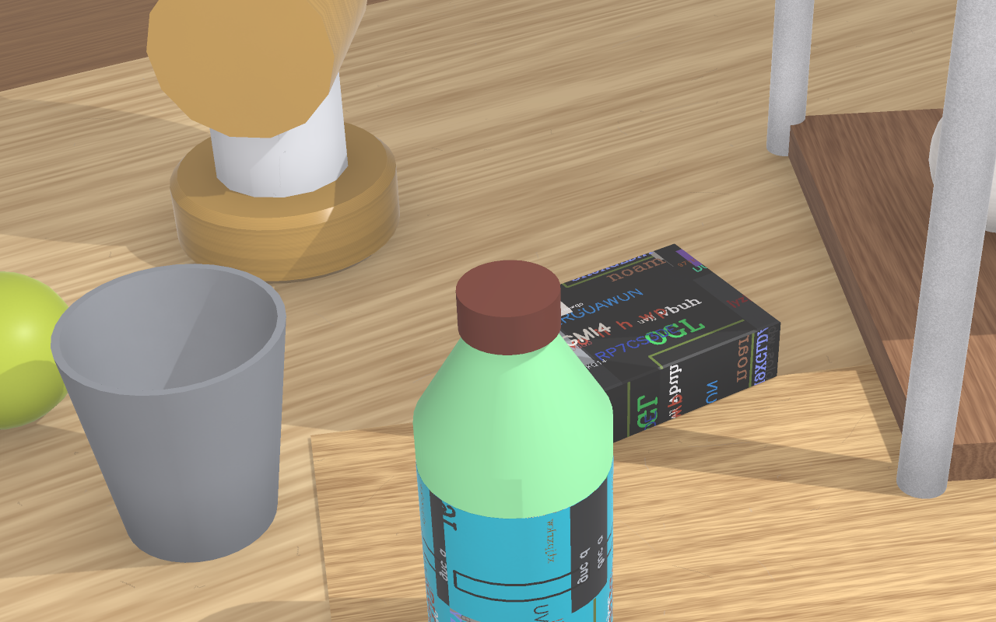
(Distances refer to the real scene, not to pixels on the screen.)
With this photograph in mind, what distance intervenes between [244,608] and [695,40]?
1.657ft

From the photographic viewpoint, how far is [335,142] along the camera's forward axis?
0.762 meters

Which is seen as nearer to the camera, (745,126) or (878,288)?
(878,288)

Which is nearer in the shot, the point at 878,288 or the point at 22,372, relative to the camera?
the point at 22,372

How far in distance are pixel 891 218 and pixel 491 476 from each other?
0.344 meters

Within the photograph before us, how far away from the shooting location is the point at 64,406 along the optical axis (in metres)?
0.689

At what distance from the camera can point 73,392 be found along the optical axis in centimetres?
56.6

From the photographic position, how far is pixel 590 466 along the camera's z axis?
1.589ft

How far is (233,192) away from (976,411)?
344mm

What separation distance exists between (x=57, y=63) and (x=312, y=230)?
6.703 feet

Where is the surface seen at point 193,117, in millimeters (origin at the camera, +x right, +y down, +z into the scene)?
(-133, -85, 723)

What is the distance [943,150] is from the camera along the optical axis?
21.41 inches

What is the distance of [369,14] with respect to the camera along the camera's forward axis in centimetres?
101.2

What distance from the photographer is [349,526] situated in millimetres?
617

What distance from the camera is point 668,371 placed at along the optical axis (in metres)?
0.648

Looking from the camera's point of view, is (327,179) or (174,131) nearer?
(327,179)

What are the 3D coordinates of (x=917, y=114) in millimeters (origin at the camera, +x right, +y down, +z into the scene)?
(212, -99, 836)
